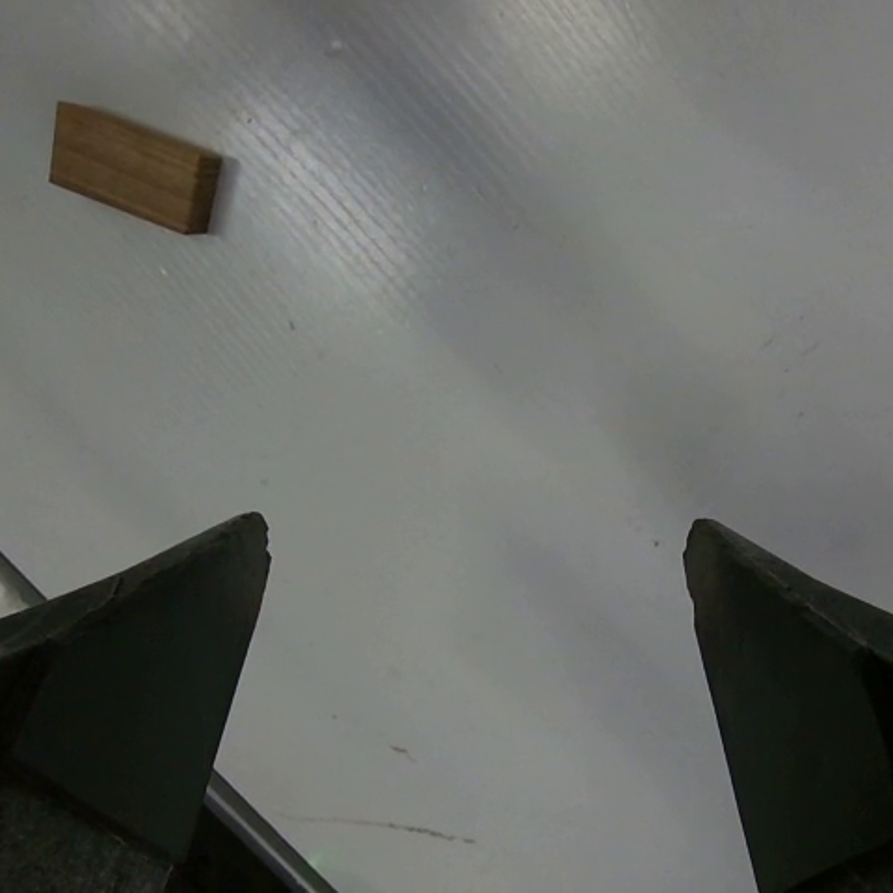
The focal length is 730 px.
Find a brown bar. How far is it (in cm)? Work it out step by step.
Position in the image: (134, 168)
Opposite edges: (54, 137), (215, 200)
Size in pixels = sqrt((215 - 54)^2 + (200 - 137)^2) = 173 px
Actual size: about 6.2 cm
Depth = focal length * actual size / size in pixels = 730 * 6.2 / 173 = 26.2 cm
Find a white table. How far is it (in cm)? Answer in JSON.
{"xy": [672, 244], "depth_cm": 24.8}
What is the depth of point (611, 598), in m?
0.290
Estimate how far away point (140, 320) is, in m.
0.296
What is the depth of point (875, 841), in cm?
7.4
